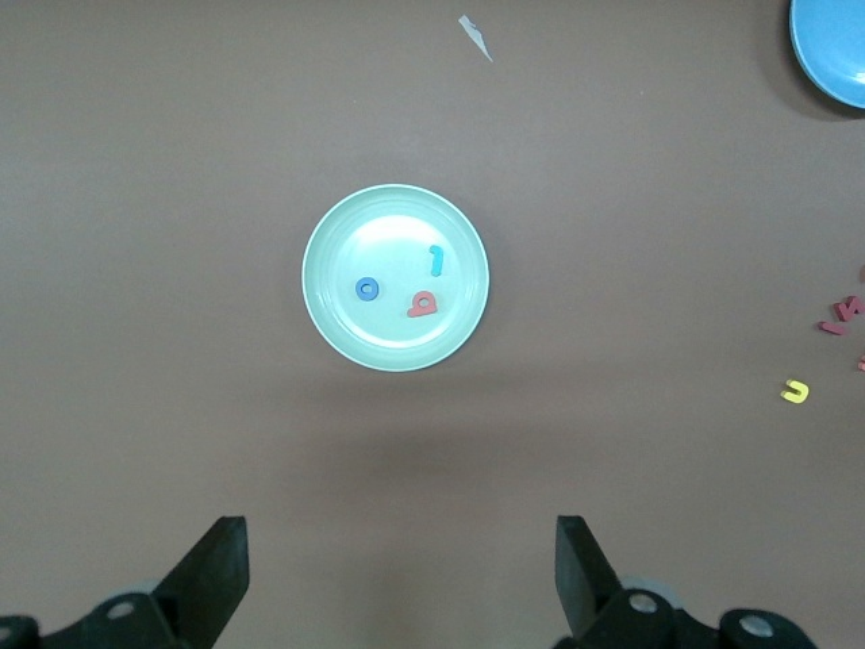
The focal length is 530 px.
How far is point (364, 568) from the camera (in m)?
0.63
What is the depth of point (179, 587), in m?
0.11
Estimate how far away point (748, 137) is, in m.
0.56
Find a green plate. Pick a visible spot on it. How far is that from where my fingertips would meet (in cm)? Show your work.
Where the fingertips would meet: pixel (403, 528), depth: about 16.4 cm
Green plate: pixel (385, 230), depth: about 56.7 cm
Forward = object depth - fingertip depth = 56.7 - 16.4 = 40.3 cm
Right of the fingertips: about -4.5 cm
Down from the fingertips: about -17.0 cm
Distance = sqrt(forward^2 + right^2 + down^2) = sqrt(40.3^2 + (-4.5)^2 + (-17.0)^2) = 44.0 cm
